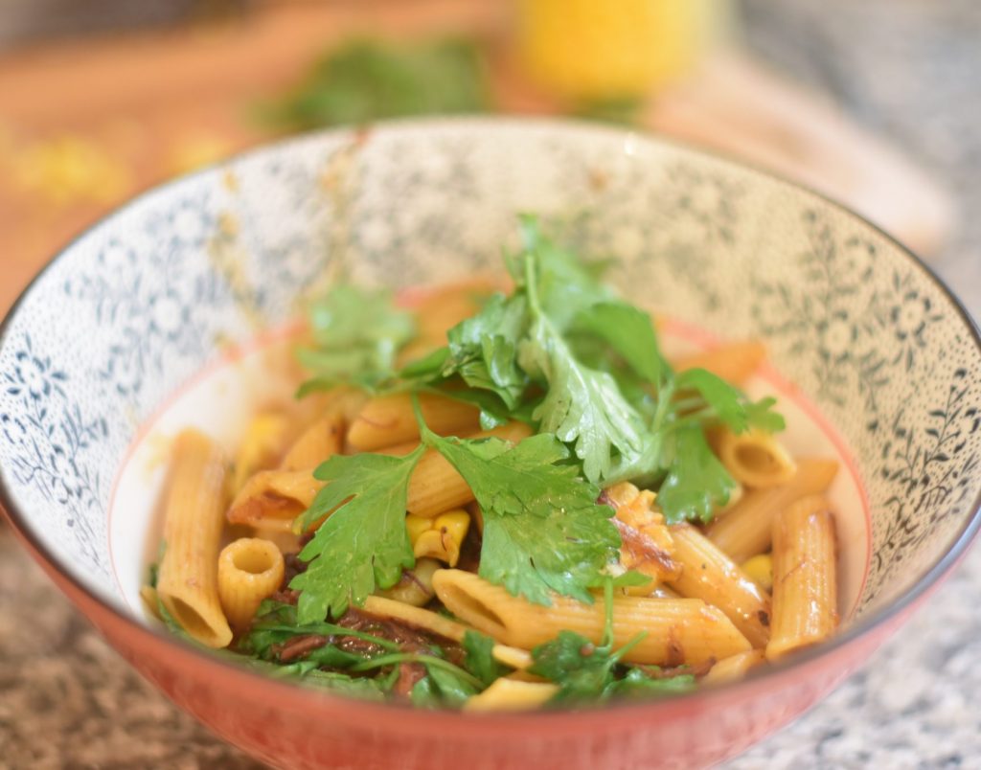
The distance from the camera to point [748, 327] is 301 mm.
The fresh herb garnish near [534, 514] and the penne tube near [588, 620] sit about 18 mm from each other.
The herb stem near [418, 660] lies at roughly 236 mm from the camera.
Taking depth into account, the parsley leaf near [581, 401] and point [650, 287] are 72 mm apart.
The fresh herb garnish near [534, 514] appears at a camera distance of 240 mm.
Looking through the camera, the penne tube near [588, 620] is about 238 mm away.
